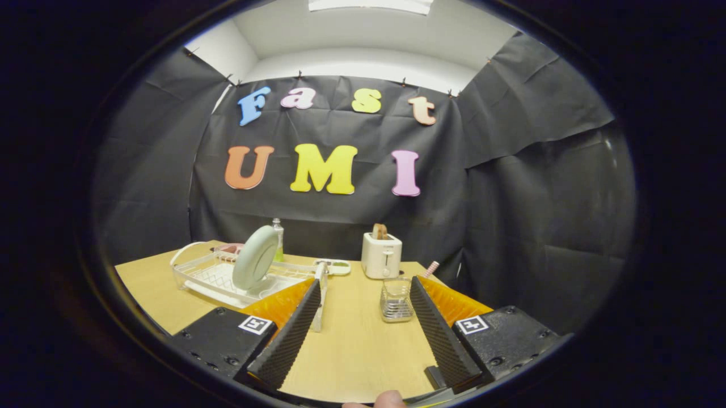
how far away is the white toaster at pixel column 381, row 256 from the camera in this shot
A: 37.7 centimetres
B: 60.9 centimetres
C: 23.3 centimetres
B
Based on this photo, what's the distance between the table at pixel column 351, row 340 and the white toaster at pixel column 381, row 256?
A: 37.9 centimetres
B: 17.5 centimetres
A
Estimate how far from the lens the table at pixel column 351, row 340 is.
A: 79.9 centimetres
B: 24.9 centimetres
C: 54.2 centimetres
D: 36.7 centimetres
B
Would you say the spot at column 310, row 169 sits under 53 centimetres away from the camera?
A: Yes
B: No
B
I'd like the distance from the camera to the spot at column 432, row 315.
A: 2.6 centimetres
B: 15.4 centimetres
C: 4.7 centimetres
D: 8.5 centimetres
D
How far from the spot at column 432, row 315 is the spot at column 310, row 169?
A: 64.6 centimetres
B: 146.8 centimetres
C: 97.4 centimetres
C
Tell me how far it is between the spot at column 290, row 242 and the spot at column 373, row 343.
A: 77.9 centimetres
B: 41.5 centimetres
A
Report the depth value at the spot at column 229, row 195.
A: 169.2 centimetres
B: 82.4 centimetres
B
